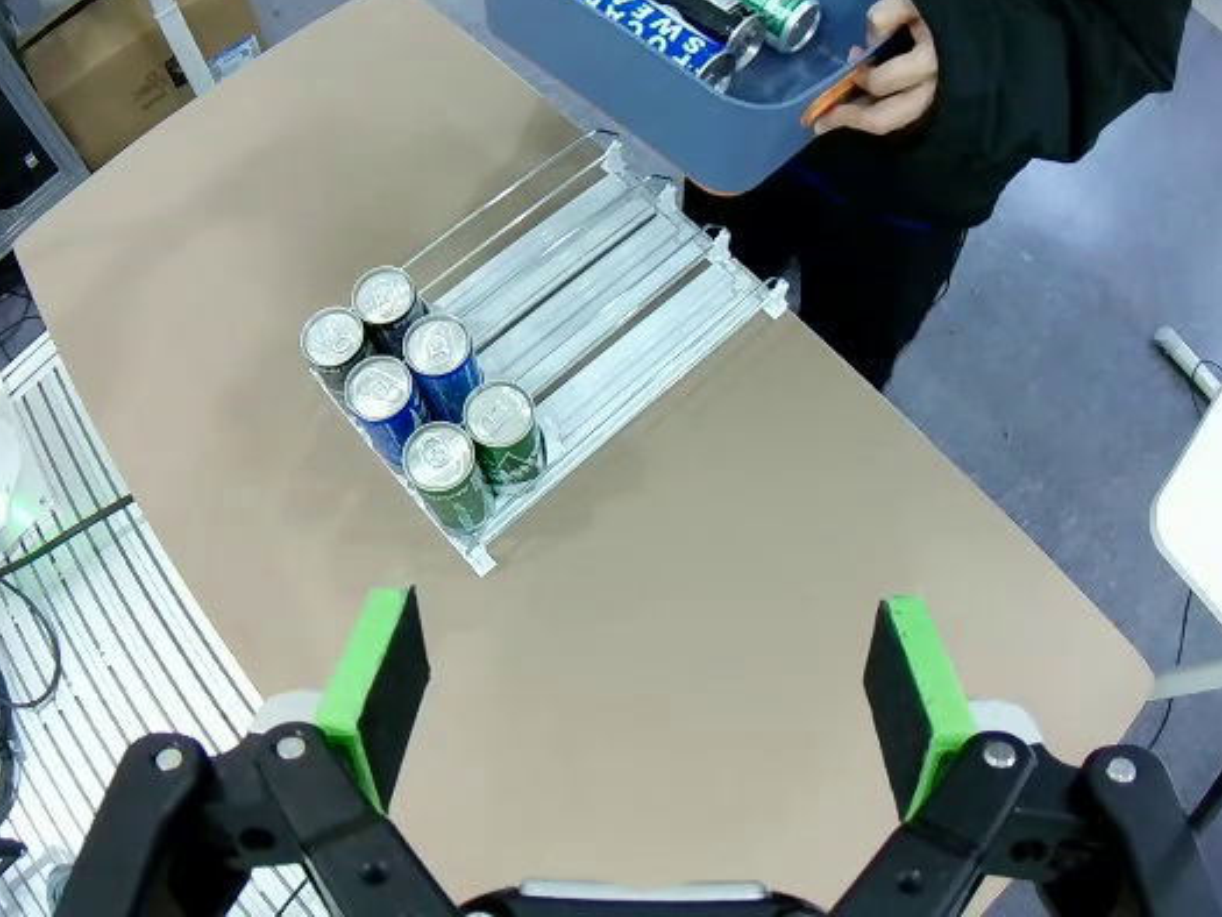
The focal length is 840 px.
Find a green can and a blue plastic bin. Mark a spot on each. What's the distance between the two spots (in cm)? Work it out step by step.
Green can: pixel (501, 422), depth: about 59.1 cm
Blue plastic bin: pixel (729, 143), depth: about 54.9 cm
Difference across the image: about 24.8 cm
Depth difference = 59.1 - 54.9 = 4.2 cm
Total distance = sqrt(difference across the image^2 + depth difference^2) = sqrt(24.8^2 + 4.2^2) = 25.2 cm
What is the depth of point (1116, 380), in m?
1.80
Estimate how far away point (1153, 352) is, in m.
1.83
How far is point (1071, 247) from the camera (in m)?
1.95
